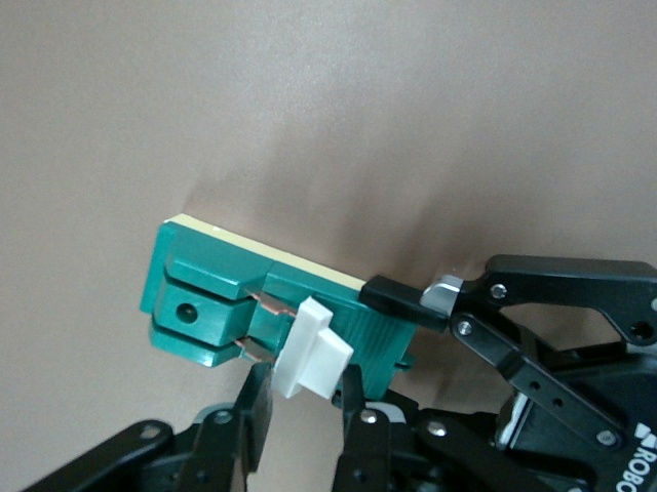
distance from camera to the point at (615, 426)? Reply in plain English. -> 0.130 meters or so.
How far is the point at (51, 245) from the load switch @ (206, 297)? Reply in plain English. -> roughly 0.110 meters
